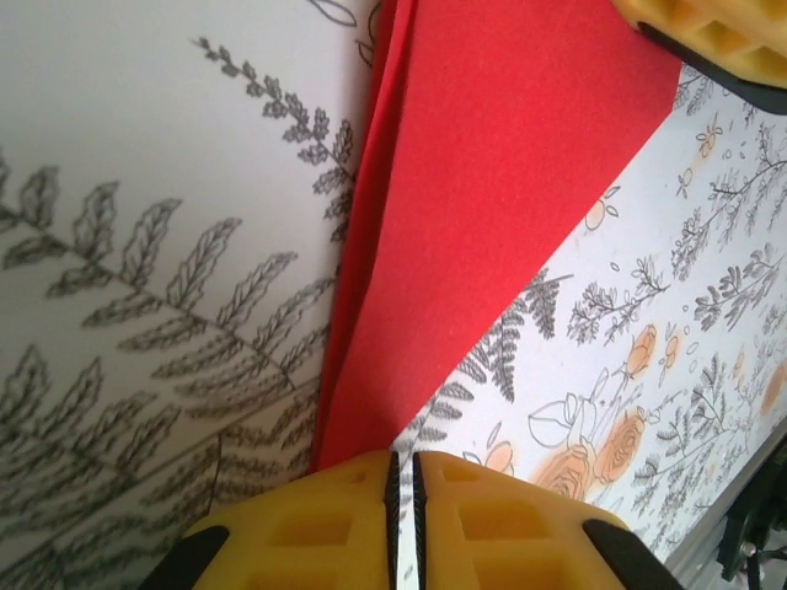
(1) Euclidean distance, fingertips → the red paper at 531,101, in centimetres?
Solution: 7.6 centimetres away.
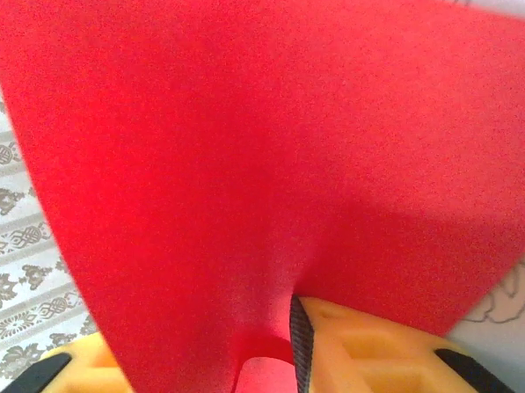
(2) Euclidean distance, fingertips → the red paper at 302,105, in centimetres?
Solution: 5.8 centimetres away.
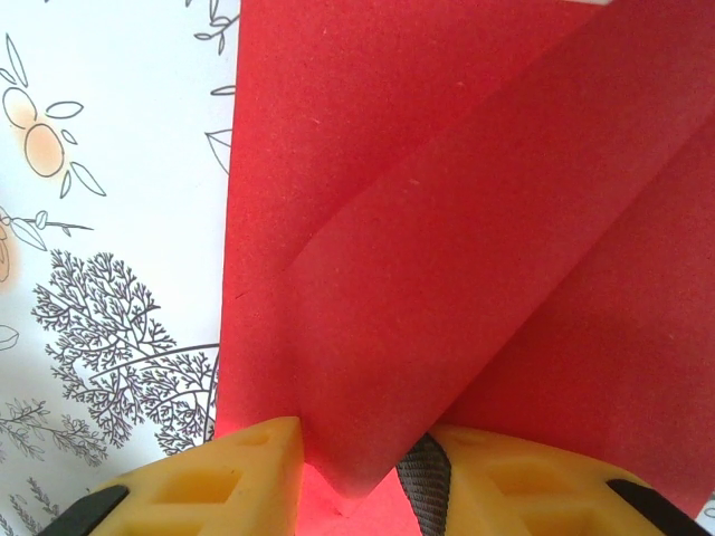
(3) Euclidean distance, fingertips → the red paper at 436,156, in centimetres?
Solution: 6.0 centimetres away.
